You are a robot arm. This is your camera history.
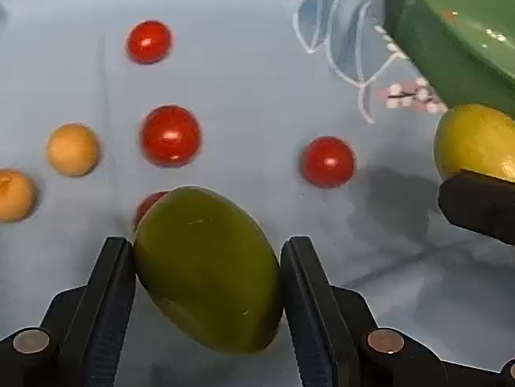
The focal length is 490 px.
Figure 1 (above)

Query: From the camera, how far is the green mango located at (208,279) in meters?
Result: 0.10
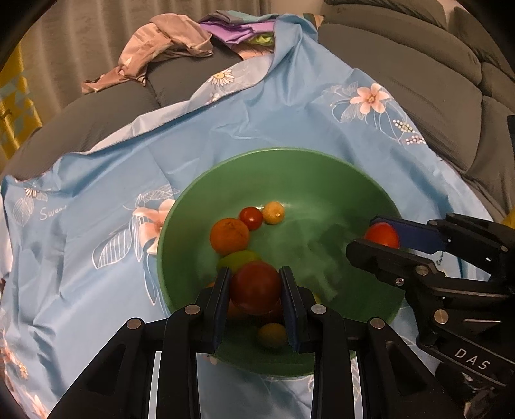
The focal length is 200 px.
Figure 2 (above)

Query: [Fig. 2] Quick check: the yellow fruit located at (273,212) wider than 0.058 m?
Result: nope
